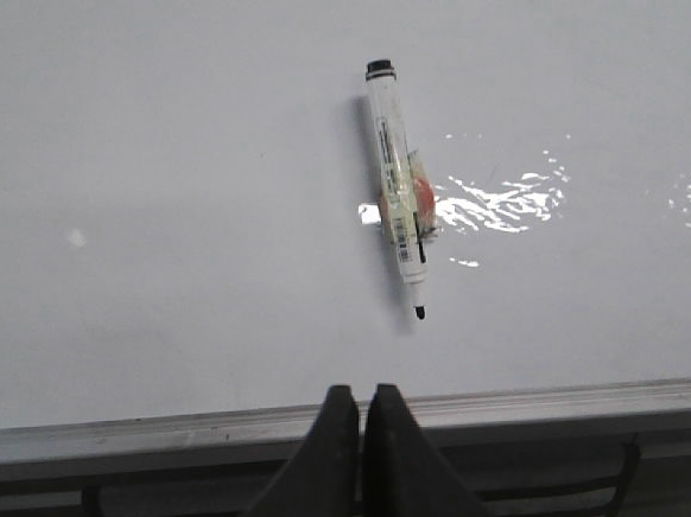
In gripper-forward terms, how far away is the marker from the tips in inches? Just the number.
7.6

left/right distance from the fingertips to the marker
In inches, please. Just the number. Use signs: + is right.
+0.9

